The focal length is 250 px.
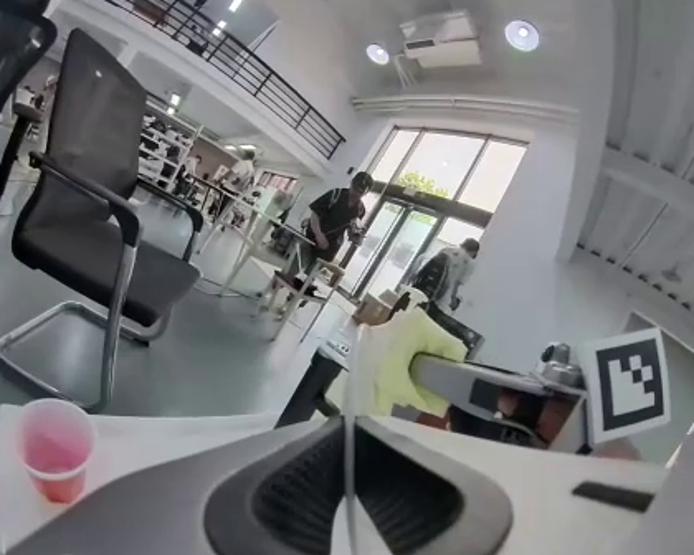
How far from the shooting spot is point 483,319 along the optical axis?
3.309 m

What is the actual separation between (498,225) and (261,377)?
3.912 metres

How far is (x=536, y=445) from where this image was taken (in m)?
0.126

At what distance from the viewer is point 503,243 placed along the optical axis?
3.445 meters

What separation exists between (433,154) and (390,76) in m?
2.445

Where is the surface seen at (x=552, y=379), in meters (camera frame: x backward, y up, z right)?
(-0.138, -0.069, 0.145)

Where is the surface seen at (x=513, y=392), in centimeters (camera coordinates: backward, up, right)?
(-14.5, -7.9, 11.7)

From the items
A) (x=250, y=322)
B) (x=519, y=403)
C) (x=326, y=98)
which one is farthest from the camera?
(x=326, y=98)

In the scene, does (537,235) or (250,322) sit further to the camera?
(537,235)

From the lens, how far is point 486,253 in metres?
3.555

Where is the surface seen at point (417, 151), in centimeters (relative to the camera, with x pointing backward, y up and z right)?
(-534.4, 291.9, 160.0)

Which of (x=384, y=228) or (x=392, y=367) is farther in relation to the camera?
(x=384, y=228)

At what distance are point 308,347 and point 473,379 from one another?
193.6cm

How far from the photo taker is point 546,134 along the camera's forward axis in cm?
337.9

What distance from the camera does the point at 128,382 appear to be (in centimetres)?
71.7

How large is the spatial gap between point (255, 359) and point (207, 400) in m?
0.500

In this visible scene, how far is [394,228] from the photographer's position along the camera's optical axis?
5.129 m

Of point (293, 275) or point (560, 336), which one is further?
point (560, 336)

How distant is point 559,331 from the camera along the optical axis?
105.43 inches

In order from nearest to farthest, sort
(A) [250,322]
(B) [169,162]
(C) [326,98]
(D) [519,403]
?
1. (D) [519,403]
2. (A) [250,322]
3. (B) [169,162]
4. (C) [326,98]

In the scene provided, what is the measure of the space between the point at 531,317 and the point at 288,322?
3151mm

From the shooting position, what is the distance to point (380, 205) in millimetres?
5504

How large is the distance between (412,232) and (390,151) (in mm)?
2359
